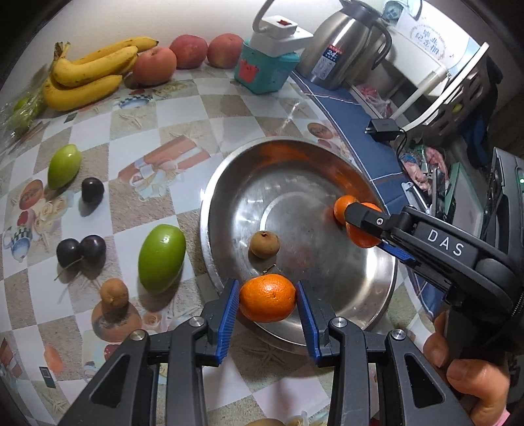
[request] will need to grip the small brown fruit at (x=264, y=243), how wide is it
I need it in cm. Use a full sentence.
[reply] The width across the small brown fruit at (x=264, y=243) works out to 2.9 centimeters.
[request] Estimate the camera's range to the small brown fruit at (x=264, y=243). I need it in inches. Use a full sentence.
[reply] Along the camera's viewing axis, the small brown fruit at (x=264, y=243) is 6.9 inches out.
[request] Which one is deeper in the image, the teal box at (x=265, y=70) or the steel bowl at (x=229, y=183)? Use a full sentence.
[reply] Between the steel bowl at (x=229, y=183) and the teal box at (x=265, y=70), the greater distance from the camera belongs to the teal box.
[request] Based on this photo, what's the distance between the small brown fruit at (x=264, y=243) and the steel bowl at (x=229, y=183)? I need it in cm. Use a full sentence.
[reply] The distance separating the small brown fruit at (x=264, y=243) and the steel bowl at (x=229, y=183) is roughly 6.6 centimeters.
